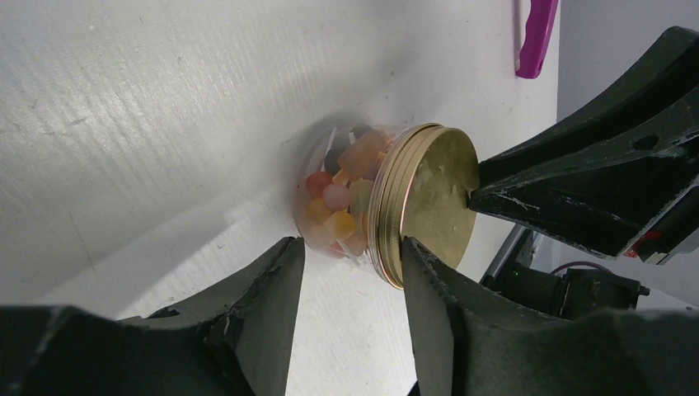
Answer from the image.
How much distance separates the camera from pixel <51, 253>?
4.5 in.

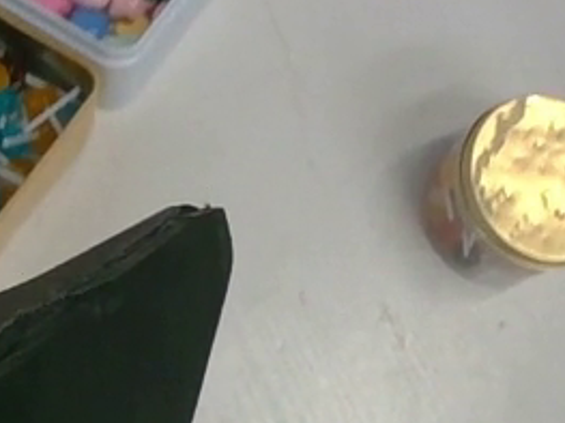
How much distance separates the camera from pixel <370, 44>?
19.4 in.

